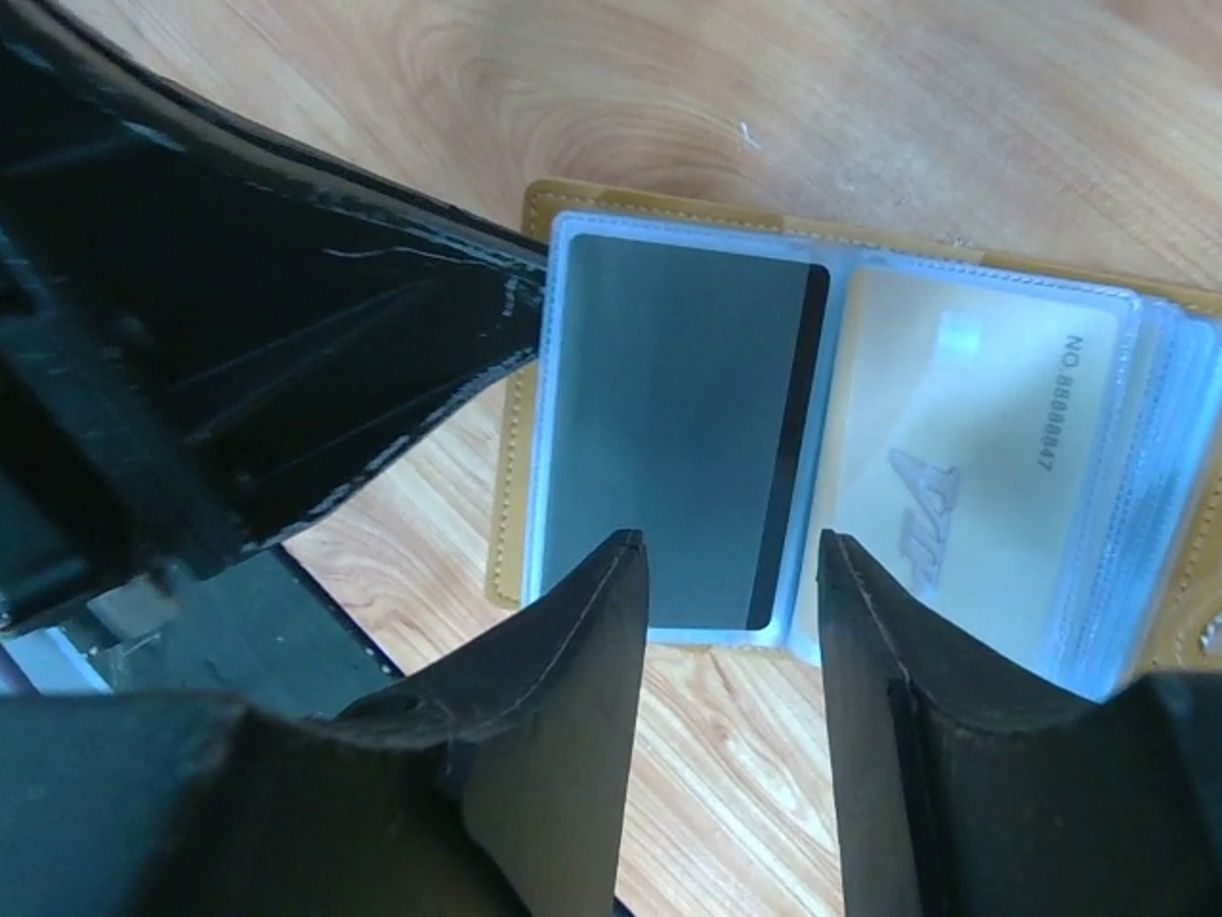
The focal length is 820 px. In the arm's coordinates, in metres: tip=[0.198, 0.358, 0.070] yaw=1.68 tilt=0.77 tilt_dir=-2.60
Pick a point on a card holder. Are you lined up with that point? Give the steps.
Card holder: pixel (1219, 602)
Spot straight below the gripper: (768, 505)
Error right in the image ≈ 0.090 m
Error up in the image ≈ -0.013 m
Image right, in the arm's axes = (cos(yaw), sin(yaw)) = (cos(1.68), sin(1.68)) = (-0.109, 0.994)
Image up, in the arm's axes = (-sin(yaw), cos(yaw)) = (-0.994, -0.109)
Move = error right × image right + error up × image up = 0.090 × (-0.109, 0.994) + (-0.013) × (-0.994, -0.109) = (0.003, 0.091) m
Target = tip + move = (0.198, 0.358) + (0.003, 0.091) = (0.201, 0.449) m
Length of the move = √(0.003² + 0.091²) = 0.091 m
Lined up (within 0.02 m)? 0.091 ≥ 0.02, so no
